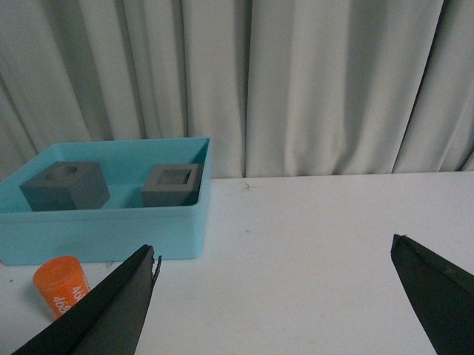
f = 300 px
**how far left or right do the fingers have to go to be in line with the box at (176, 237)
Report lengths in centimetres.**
I'd say 9.4 cm to the left.

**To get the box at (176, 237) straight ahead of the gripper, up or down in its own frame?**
Go down.

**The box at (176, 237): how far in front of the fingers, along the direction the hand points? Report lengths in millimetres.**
Something like 243 mm.

